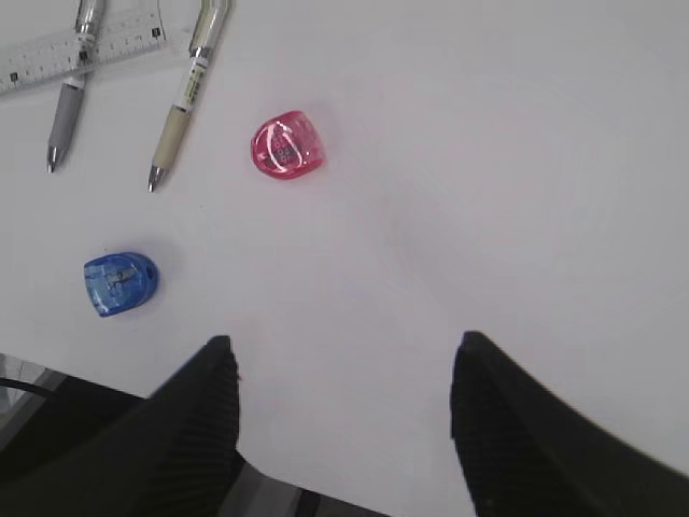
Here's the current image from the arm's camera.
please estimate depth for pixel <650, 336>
roughly 32.4 centimetres
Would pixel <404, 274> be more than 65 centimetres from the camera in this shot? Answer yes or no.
no
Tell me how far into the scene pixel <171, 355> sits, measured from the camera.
roughly 34.3 centimetres
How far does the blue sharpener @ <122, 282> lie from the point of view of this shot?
roughly 32.6 centimetres
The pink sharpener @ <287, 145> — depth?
roughly 31.8 centimetres
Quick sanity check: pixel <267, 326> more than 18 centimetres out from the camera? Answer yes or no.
yes
